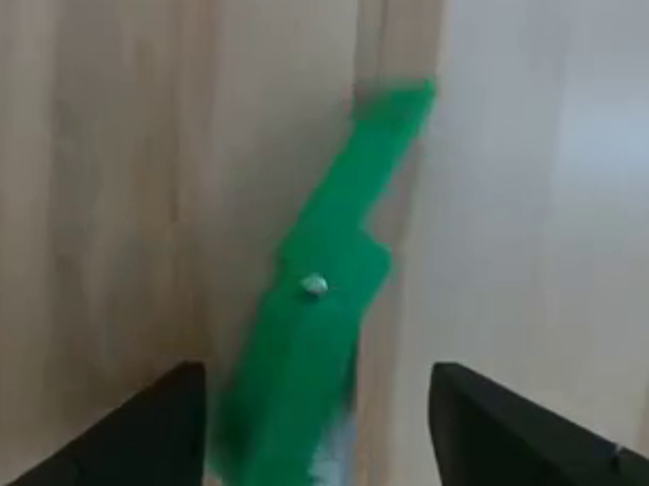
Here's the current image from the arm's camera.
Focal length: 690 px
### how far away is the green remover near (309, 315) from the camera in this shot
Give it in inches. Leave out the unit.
4.2

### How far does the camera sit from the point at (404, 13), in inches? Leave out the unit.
4.6

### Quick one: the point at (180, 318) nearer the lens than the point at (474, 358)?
Yes

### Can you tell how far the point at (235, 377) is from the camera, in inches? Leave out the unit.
4.5

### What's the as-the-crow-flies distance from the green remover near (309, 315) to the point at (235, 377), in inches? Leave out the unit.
0.7

